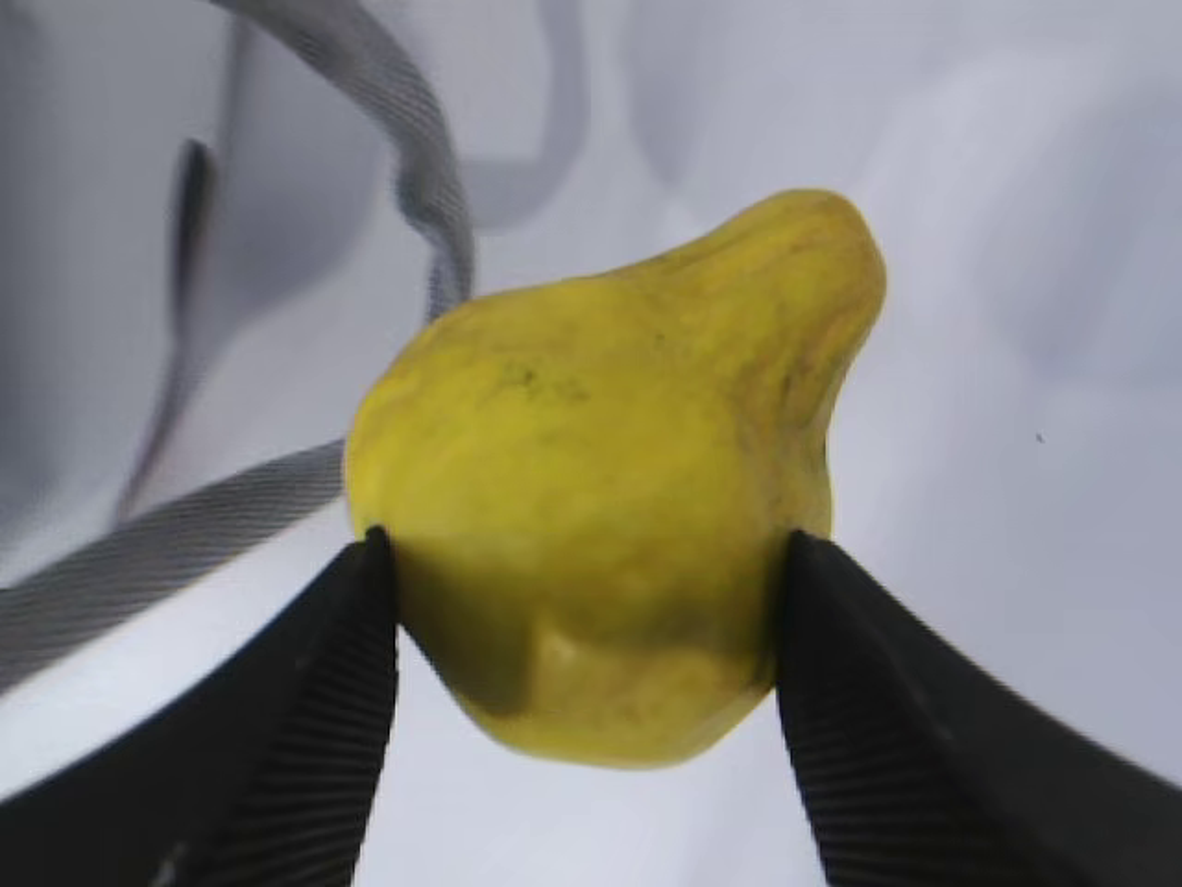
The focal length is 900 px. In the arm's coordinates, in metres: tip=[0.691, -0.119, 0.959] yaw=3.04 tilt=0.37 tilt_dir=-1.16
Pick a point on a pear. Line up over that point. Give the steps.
Pear: pixel (608, 481)
Going straight down, the gripper lands at: (586, 600)
Offset right in the picture: about 0.005 m
Offset up in the picture: about 0.019 m
Picture right, in the arm's axes = (cos(yaw), sin(yaw)) = (cos(3.04), sin(3.04)) = (-0.995, 0.101)
Picture up, in the arm's axes = (-sin(yaw), cos(yaw)) = (-0.101, -0.995)
Move = offset right * picture right + offset up * picture up = 0.005 * (-0.995, 0.101) + 0.019 * (-0.101, -0.995) = (-0.007, -0.018) m
New position = tip + move = (0.691, -0.119) + (-0.007, -0.018) = (0.684, -0.137) m
Distance to move = sqrt((-0.007)^2 + (-0.018)^2) = 0.019 m
Lined up to begin with (within 0.02 m)? 0.019 < 0.02, so yes
